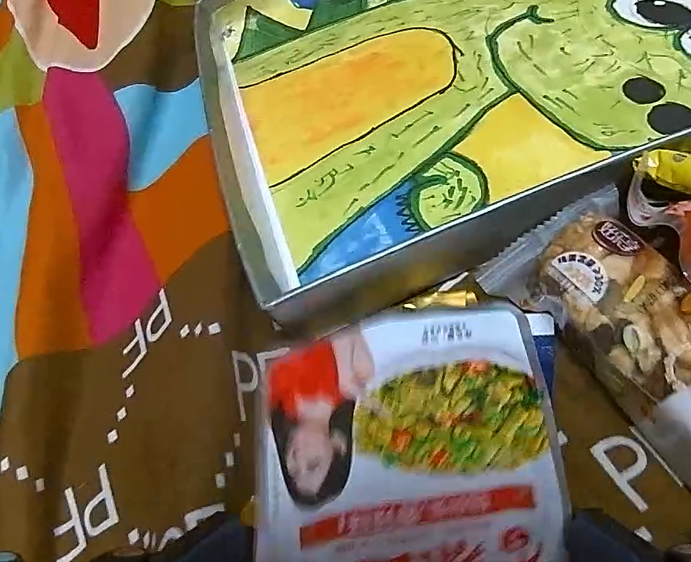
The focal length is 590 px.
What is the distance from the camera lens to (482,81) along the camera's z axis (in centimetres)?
25.8

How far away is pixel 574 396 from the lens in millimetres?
159

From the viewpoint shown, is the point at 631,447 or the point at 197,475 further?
the point at 197,475

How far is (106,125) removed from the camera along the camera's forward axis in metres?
0.27

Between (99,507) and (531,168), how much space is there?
20.9cm

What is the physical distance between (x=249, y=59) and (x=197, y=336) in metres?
0.19

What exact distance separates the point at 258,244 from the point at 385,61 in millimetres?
130

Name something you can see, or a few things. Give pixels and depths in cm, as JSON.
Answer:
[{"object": "patterned cloth", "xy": [12, 323], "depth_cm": 21.8}, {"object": "metal tray", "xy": [247, 213], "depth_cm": 23.4}, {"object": "green dinosaur", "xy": [482, 64], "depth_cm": 26.4}]

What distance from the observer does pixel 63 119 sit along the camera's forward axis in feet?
0.88

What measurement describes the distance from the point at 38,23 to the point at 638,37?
35.8 centimetres

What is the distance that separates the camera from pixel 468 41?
276 millimetres

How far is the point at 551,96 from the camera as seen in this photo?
0.24 m

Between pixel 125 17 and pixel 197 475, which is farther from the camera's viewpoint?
pixel 125 17

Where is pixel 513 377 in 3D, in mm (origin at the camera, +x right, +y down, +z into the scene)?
(44, 25, 146)

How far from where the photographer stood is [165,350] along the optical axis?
0.21 metres

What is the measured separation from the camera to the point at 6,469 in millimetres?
176

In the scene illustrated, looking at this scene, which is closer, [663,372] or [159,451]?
[663,372]

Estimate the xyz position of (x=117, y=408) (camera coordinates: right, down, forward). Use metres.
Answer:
(-0.089, 0.046, 0.209)
